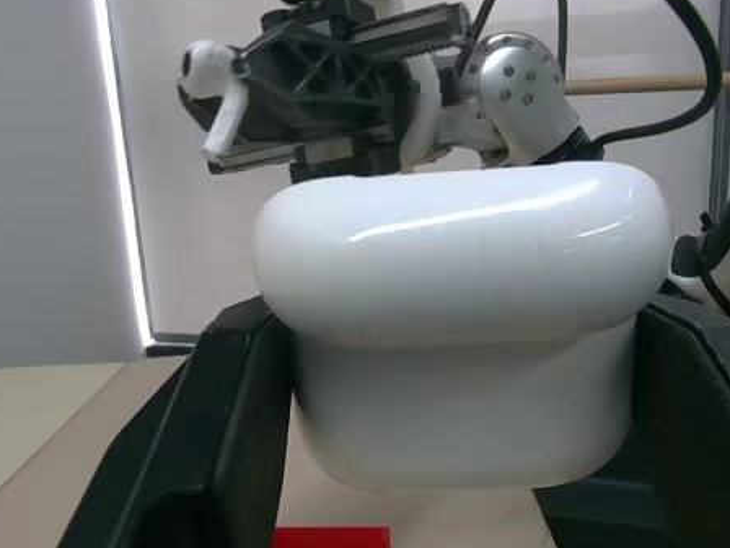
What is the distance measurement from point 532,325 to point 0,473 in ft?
1.850

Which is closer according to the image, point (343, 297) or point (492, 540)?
point (343, 297)

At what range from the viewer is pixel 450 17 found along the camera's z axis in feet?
0.656

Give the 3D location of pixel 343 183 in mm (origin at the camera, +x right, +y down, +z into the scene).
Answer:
(-3, -12, 84)

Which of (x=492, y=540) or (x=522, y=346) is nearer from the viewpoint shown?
(x=522, y=346)

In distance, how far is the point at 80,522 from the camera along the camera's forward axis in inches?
2.47

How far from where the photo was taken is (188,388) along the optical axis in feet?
0.241

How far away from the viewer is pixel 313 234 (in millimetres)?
76

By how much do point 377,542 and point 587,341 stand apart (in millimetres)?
296

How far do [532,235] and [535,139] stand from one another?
0.921 feet

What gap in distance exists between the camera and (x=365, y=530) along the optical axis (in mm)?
348

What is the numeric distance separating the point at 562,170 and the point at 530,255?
1.4 cm

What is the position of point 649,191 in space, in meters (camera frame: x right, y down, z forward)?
(0.035, -0.010, 0.078)

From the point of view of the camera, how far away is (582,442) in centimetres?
8.7

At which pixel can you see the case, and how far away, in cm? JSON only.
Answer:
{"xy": [460, 325], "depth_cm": 7.9}

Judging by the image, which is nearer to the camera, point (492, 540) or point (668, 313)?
point (668, 313)

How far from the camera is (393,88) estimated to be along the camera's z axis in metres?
0.236

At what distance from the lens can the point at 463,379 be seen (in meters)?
0.088
